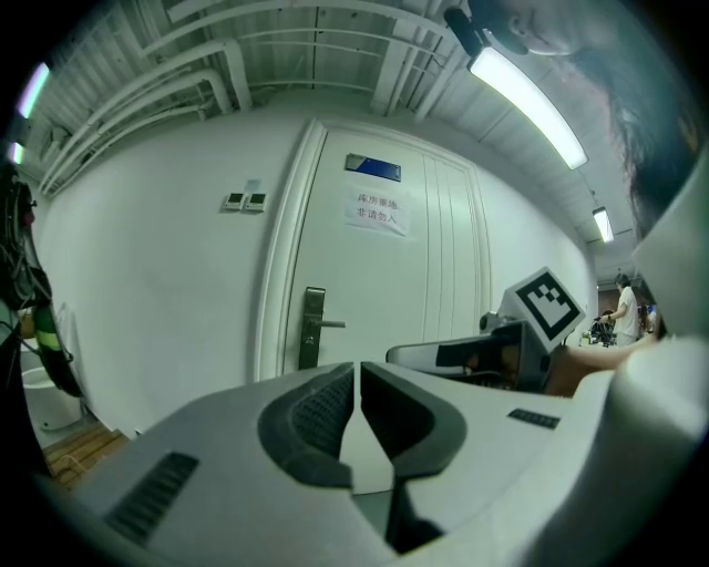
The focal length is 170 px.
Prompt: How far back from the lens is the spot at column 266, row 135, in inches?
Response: 25.4 inches.

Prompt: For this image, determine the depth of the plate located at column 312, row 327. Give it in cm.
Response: 60.7 centimetres.

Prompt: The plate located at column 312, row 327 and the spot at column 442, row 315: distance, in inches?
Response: 22.2 inches.

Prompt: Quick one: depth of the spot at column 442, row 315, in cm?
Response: 69.7 centimetres.

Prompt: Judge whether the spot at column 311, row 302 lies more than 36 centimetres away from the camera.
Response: Yep.

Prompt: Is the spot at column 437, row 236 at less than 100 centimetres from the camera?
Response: Yep.

